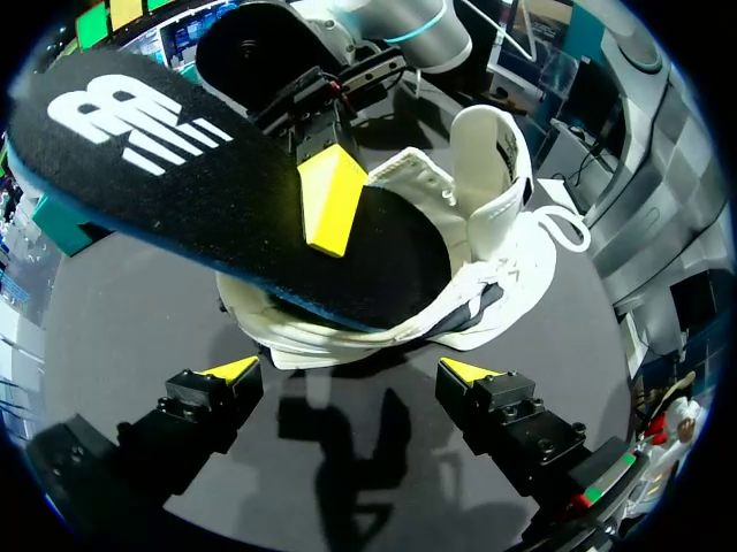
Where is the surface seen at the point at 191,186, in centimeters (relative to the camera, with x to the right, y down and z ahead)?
(-4.4, -2.3, 5.0)

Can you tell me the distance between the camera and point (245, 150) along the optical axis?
6.8 cm

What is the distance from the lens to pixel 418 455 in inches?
5.84

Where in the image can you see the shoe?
(495, 242)

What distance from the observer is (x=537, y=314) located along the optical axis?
0.207m

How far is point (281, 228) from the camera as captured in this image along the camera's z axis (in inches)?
3.00

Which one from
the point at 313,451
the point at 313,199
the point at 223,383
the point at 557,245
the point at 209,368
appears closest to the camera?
the point at 223,383

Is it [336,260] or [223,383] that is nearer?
[223,383]

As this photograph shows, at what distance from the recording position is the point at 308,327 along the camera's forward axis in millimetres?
109

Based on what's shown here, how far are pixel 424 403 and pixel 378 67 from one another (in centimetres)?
23.0

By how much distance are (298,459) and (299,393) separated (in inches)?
2.20

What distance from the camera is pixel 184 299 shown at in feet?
0.648

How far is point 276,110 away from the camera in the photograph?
113 mm

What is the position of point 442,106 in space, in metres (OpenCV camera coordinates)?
(0.187, -0.385, 0.434)

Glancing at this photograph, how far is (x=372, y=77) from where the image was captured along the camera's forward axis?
10.1 centimetres

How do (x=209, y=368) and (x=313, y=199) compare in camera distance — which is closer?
(x=313, y=199)

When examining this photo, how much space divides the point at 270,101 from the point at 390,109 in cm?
37.4

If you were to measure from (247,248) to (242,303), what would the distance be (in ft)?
0.167
